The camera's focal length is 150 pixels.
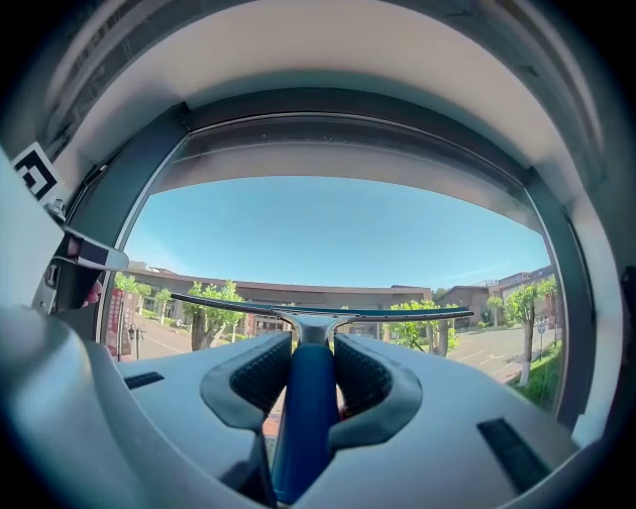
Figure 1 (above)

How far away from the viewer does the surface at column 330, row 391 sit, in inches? around 2.5 inches
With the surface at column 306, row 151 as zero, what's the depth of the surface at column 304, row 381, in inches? around -18.2 inches
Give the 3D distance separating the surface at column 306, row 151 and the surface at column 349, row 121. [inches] around 7.9 inches
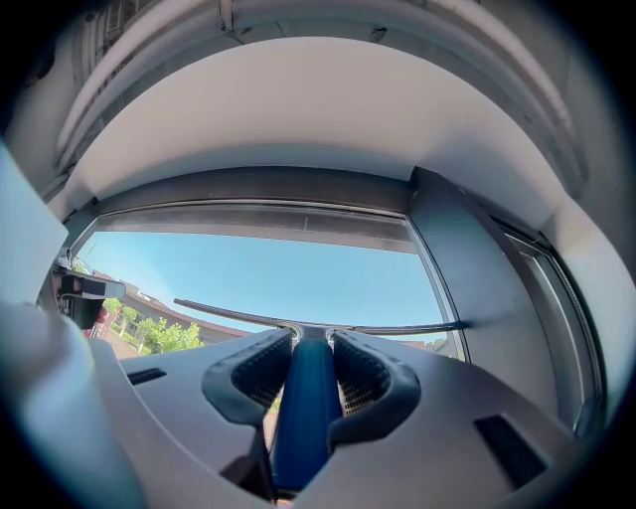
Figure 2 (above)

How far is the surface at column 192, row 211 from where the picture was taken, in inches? around 15.4 inches
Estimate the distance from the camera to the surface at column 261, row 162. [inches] around 13.2 inches
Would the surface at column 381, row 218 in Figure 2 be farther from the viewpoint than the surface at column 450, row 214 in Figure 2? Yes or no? yes
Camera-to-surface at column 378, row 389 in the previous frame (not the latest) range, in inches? around 2.1 inches
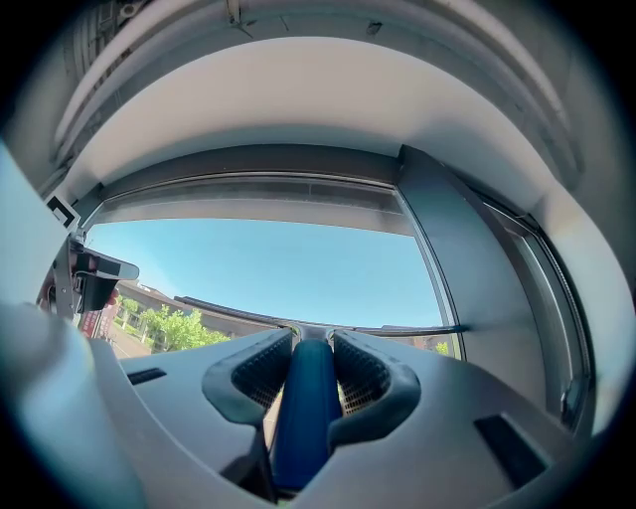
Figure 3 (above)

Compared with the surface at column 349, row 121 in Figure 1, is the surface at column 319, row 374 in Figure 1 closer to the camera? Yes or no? yes
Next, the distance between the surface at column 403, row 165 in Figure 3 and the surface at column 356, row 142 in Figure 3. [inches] around 6.0 inches
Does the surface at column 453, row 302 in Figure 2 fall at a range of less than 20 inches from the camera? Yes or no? yes
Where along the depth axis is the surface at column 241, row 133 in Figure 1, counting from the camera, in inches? around 17.1 inches
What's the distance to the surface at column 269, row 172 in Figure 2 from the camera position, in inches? around 13.7 inches
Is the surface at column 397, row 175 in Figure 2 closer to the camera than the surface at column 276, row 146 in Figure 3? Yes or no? yes
